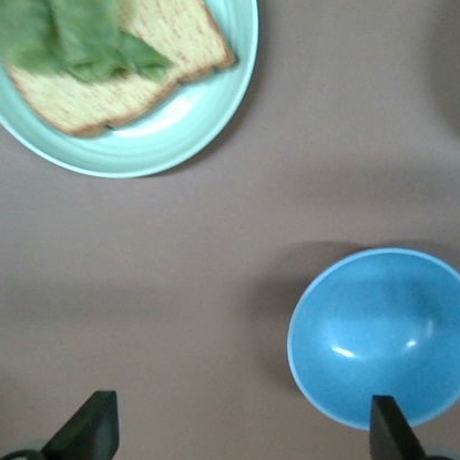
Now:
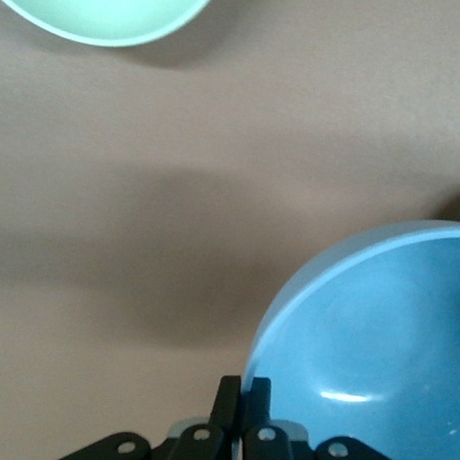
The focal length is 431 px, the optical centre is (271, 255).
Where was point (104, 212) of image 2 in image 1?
out of view
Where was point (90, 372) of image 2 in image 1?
out of view
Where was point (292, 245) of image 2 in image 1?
out of view
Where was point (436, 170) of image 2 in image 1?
out of view
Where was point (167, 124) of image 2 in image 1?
out of view
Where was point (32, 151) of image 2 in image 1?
out of view
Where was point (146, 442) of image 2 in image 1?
on the gripper
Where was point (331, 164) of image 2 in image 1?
out of view
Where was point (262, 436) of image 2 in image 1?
on the gripper
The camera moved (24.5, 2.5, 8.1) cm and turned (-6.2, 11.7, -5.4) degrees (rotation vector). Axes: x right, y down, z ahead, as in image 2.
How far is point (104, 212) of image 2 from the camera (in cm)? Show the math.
Match in image 1: out of view, so can't triangulate
Depth by eye ~ 29.3 cm
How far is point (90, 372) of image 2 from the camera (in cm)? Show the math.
Match in image 1: out of view, so can't triangulate
Depth by eye ~ 33.1 cm
